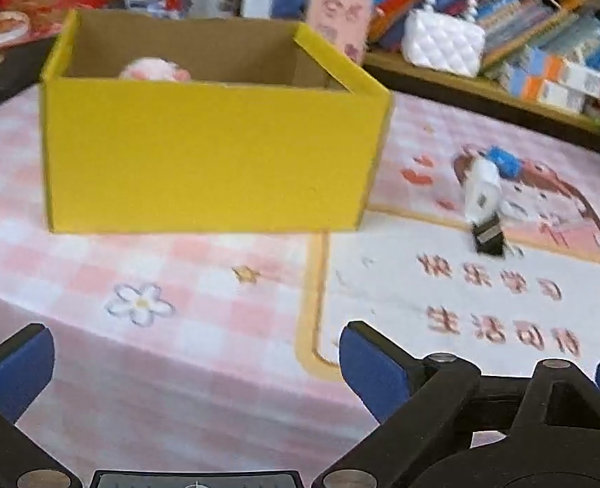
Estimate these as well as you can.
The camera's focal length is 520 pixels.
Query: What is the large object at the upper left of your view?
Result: An open yellow cardboard box.
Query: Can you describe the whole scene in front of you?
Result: I see a table with a patterned cloth that has cartoon drawings and Chinese writing on it. An open box stands on the table with something pale and pink inside, and a few small items lie to its right. Behind the table there is a shelf with books and other things on it.
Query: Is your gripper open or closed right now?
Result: My gripper is open, with its blue-padded fingers spread apart.
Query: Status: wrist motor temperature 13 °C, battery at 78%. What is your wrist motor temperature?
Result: My wrist motor temperature is 13 °C.
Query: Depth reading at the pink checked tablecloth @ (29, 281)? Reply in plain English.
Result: The depth is 297 mm.
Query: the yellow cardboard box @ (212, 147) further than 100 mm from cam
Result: Yes
